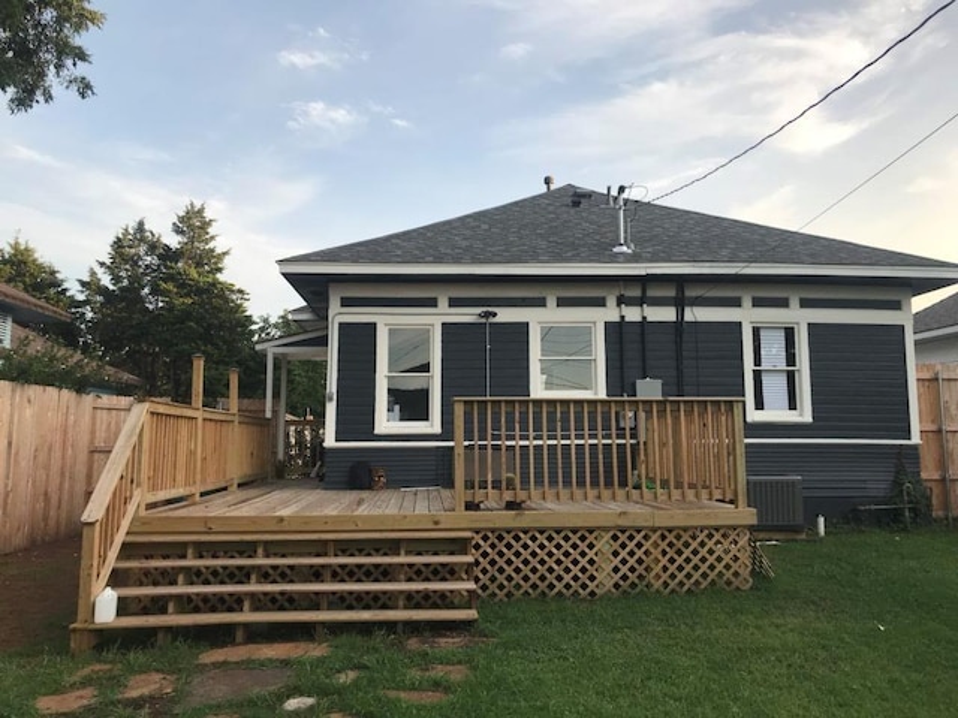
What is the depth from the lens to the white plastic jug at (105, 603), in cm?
423.0
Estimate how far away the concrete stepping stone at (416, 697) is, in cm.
335.5
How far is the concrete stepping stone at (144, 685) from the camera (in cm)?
358.2
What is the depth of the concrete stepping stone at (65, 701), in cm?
334.3
